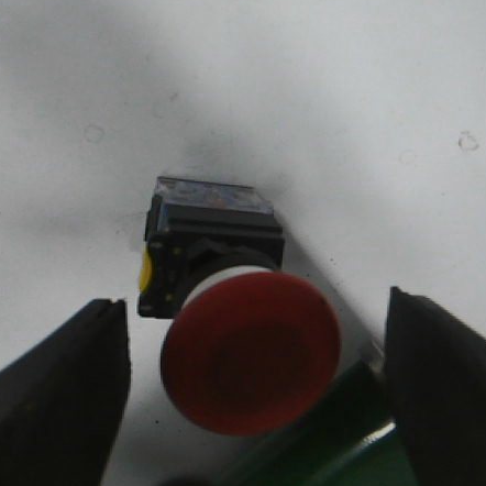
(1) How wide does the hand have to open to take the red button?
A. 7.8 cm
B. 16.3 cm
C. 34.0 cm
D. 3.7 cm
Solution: D.
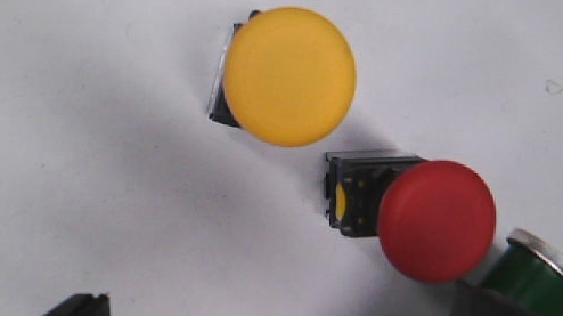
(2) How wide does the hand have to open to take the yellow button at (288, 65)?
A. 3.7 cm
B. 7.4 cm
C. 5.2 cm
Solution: A.
